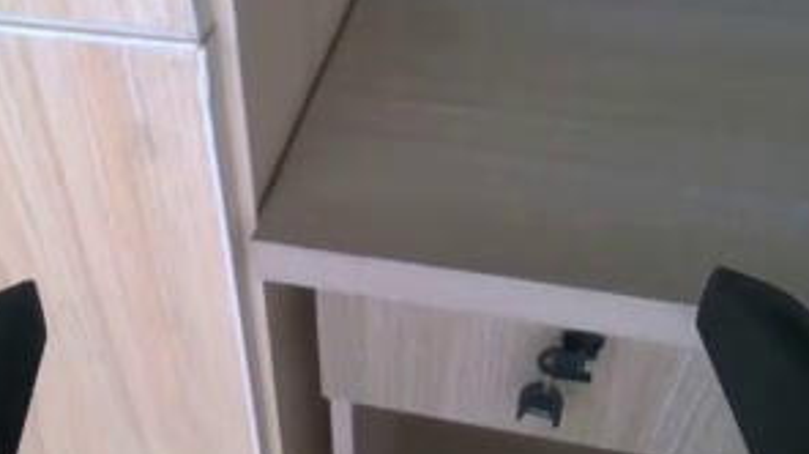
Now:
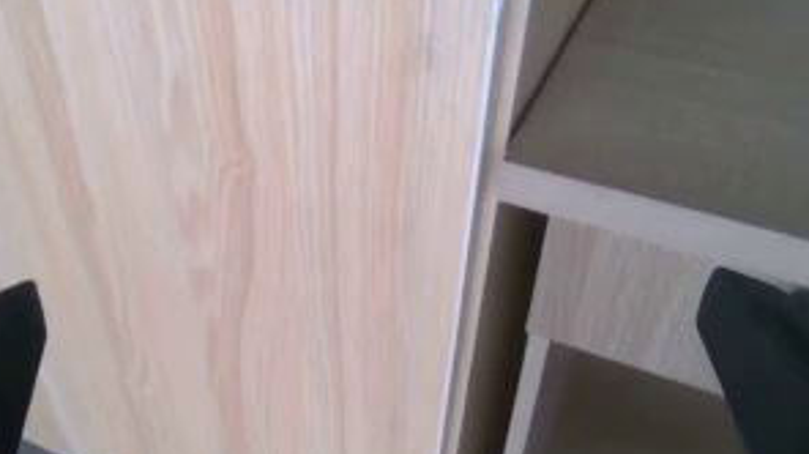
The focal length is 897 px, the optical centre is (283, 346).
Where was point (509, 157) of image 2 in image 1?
[258, 234]
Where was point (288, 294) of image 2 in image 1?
[77, 390]
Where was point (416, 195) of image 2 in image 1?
[177, 281]
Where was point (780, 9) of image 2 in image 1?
[519, 35]
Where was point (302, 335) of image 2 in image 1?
[102, 427]
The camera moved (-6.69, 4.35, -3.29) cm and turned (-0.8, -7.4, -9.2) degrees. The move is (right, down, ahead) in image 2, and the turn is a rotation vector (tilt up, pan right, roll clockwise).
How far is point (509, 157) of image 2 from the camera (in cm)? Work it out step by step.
Match in image 1: (258, 234)
Lens distortion: small
With the camera's turn undone = (258, 234) rotated by (0.8, 7.4, 9.2) degrees = (393, 227)
Shift in x = 393 - 509 = -116 px
Pixels from centre = 393 - 283 = 110 px
Depth = (focal length × move right - pixels from centre × move ahead) / shift = (897 × (-6.69) - 110 × (-3.29)) / (-116) = (-6000.93 - (-361.9)) / (-116) = -5639.03 / (-116) = 48.6 cm
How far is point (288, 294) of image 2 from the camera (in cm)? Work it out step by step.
Match in image 1: (77, 390)
Lens distortion: small
With the camera's turn undone = (77, 390) rotated by (0.8, 7.4, 9.2) degrees = (192, 353)
Shift in x = 192 - 288 = -96 px
Pixels from centre = 192 - 283 = -91 px
Depth = (focal length × move right - pixels from centre × move ahead) / shift = (897 × (-6.69) - (-91) × (-3.29)) / (-96) = (-6000.93 - 299.39) / (-96) = -6300.32 / (-96) = 65.6 cm
